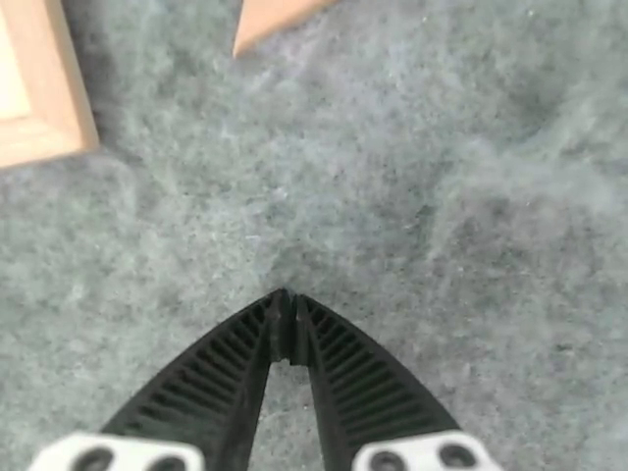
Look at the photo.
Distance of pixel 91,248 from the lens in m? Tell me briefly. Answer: 0.117 meters from the camera.
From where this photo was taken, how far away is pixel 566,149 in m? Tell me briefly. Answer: The camera is 0.122 meters from pixel 566,149.
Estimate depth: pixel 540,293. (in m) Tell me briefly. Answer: Somewhere near 0.128 meters.
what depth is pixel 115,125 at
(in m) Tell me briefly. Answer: Roughly 0.113 meters from the viewpoint.
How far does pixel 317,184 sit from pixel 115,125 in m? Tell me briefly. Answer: That's roughly 0.053 meters.
